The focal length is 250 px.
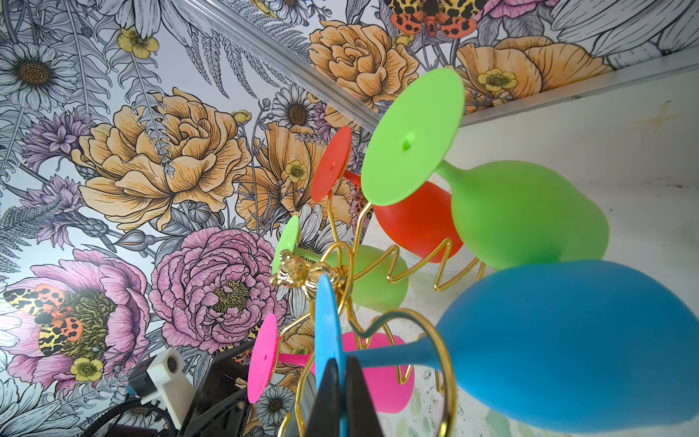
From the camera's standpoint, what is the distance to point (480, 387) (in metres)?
0.11

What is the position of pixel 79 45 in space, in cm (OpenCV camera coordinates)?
(-52.1, -34.7, 48.7)

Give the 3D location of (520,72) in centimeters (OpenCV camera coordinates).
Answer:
(29.6, -24.8, 40.7)

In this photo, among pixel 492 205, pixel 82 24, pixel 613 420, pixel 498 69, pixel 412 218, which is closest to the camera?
pixel 613 420

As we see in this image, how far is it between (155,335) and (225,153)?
0.47 meters

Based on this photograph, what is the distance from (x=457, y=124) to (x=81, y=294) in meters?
0.80

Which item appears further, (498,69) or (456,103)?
(498,69)

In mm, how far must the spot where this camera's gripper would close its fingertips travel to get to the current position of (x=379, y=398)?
206

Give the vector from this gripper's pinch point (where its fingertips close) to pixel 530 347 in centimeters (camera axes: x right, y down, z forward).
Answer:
(8.1, -0.4, 1.0)

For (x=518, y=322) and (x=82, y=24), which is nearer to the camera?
(x=518, y=322)

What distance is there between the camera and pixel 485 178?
0.507 feet

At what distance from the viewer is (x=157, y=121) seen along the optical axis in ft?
1.82

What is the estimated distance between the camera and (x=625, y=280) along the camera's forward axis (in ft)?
0.40

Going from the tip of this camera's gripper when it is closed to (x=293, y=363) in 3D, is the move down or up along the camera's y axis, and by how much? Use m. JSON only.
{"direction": "down", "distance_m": 0.077}

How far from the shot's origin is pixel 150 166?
0.56 m

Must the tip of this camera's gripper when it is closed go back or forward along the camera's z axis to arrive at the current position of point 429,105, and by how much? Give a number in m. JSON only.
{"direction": "forward", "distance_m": 0.036}

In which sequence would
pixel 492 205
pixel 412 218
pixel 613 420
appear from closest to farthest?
pixel 613 420 < pixel 492 205 < pixel 412 218

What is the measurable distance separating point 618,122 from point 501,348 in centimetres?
38.3

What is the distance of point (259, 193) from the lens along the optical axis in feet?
2.19

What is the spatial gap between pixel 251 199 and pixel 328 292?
612mm

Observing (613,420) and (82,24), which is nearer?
(613,420)

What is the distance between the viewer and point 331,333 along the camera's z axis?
0.320ft

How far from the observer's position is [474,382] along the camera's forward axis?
4.40 inches

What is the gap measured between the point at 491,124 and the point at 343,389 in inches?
21.35

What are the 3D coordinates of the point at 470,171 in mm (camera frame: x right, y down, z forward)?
(82, -36, 157)

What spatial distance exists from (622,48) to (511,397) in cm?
45.7

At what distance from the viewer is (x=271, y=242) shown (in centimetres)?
70.0
